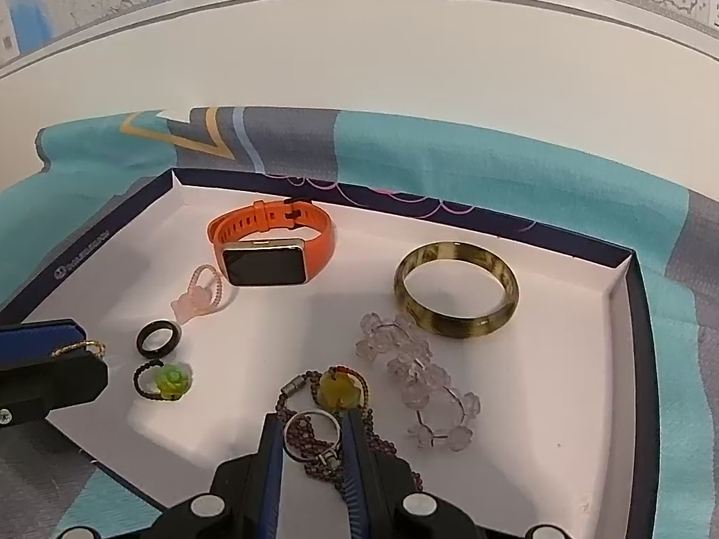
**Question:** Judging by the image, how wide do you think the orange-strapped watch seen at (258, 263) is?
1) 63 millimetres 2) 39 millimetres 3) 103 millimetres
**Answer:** 1)

